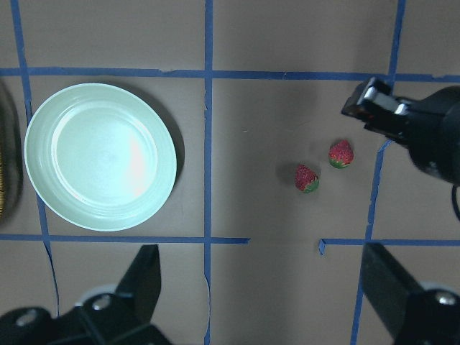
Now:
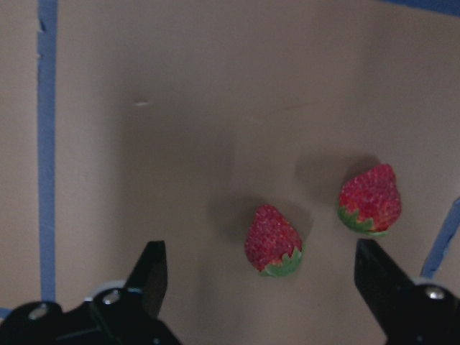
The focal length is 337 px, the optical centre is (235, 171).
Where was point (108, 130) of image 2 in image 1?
[232, 143]
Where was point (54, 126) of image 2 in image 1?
[211, 145]
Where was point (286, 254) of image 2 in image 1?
[312, 180]
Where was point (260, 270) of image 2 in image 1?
[302, 190]
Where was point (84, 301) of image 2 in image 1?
[225, 223]
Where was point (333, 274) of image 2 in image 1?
[333, 193]
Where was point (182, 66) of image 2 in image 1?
[260, 114]
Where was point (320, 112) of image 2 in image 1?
[315, 123]
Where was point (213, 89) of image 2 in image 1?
[272, 121]
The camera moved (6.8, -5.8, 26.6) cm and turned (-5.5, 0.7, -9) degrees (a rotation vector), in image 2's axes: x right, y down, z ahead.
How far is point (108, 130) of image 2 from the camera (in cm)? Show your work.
In image 1: (232, 143)
Lens distortion: small
Corrected for the turn = (232, 143) rotated by (5.5, -0.7, 9) degrees = (235, 110)
Disparity in x = 235 - 108 = 127 px
Pixels from centre = 235 - 235 = 0 px
Depth = (focal length · move right - pixels from centre · move ahead) / disparity = (337 · 6.8 - 0 · 26.6) / 127 = (2291.6 - 0) / 127 = 2291.6 / 127 = 18.0 cm
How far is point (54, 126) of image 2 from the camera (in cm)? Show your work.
In image 1: (211, 145)
Lens distortion: small
Corrected for the turn = (211, 145) rotated by (5.5, -0.7, 9) degrees = (214, 108)
Disparity in x = 214 - 54 = 160 px
Pixels from centre = 214 - 235 = -21 px
Depth = (focal length · move right - pixels from centre · move ahead) / disparity = (337 · 6.8 - (-21) · 26.6) / 160 = (2291.6 - (-558.6)) / 160 = 2850.2 / 160 = 17.8 cm
